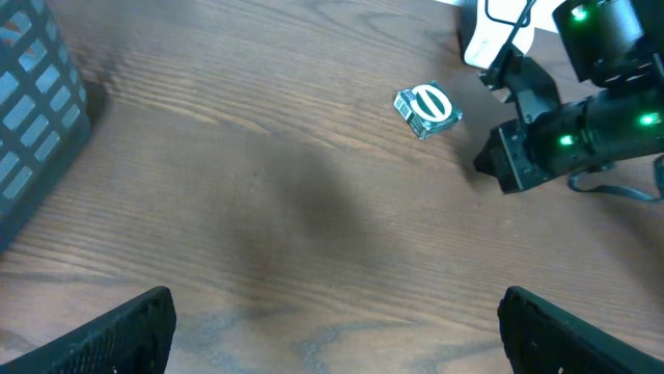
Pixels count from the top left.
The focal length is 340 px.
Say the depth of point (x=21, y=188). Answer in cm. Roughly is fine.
27

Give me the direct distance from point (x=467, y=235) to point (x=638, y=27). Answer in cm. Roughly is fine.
23

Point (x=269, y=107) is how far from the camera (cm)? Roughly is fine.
40

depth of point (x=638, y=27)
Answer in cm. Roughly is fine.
22

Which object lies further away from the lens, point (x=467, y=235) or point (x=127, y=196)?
point (x=467, y=235)

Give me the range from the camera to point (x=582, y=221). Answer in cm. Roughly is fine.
42

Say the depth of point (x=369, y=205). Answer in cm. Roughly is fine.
37

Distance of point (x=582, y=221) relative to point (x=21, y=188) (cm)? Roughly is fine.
58

